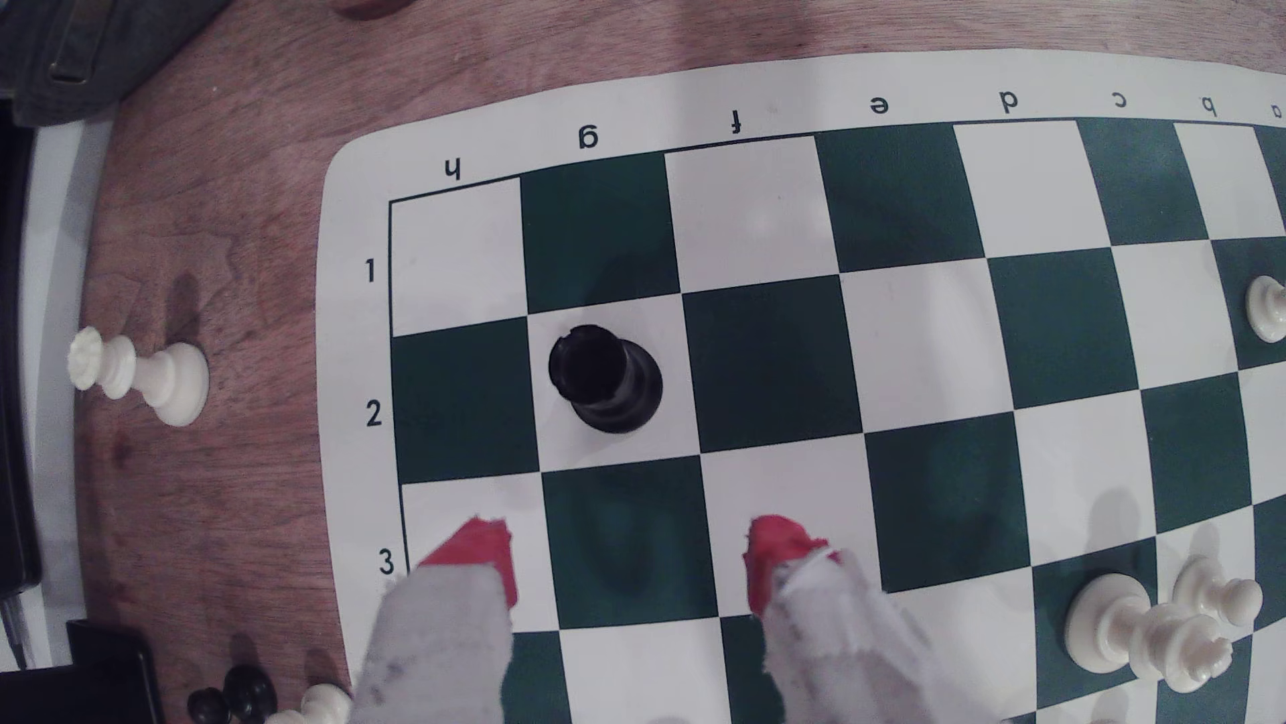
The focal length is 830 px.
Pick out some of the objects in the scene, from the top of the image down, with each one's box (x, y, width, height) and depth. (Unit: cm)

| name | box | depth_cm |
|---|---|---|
| green and white chessboard | [317, 51, 969, 673] | 18.3 |
| black chess piece | [549, 324, 113, 109] | 15.6 |
| white chess piece | [68, 326, 141, 100] | 19.2 |
| white chess piece | [1171, 556, 92, 71] | 15.6 |
| white chess piece | [1064, 574, 168, 119] | 15.3 |

